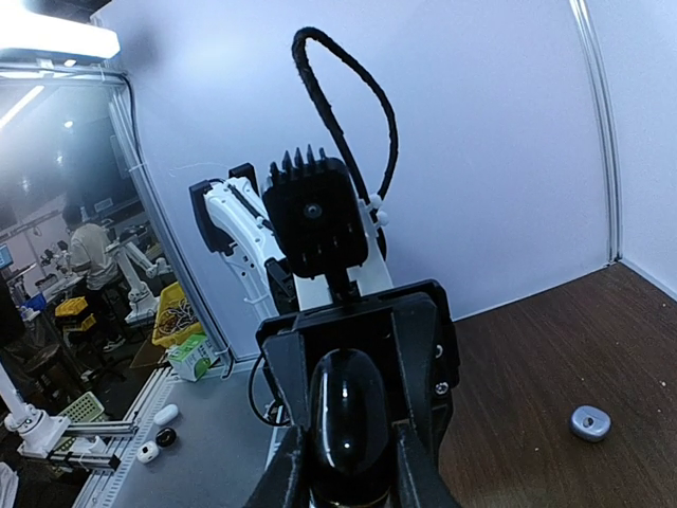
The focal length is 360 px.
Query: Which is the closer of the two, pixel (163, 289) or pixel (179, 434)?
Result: pixel (179, 434)
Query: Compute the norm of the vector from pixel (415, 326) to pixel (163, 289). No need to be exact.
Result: 53 inches
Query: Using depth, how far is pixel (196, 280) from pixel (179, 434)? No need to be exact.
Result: 14 inches
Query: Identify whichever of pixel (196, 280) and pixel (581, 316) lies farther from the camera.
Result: pixel (196, 280)
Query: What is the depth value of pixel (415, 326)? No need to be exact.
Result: 6 inches
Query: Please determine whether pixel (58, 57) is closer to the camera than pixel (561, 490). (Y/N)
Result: N
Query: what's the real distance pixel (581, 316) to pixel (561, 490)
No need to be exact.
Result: 15 inches
